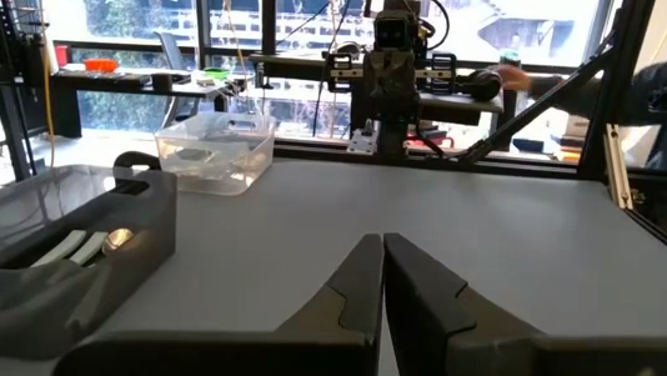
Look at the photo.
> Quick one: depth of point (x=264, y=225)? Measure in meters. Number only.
0.51
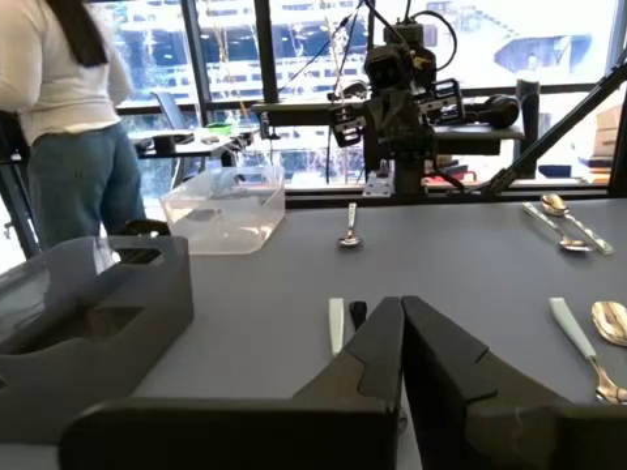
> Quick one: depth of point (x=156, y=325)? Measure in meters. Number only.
0.38
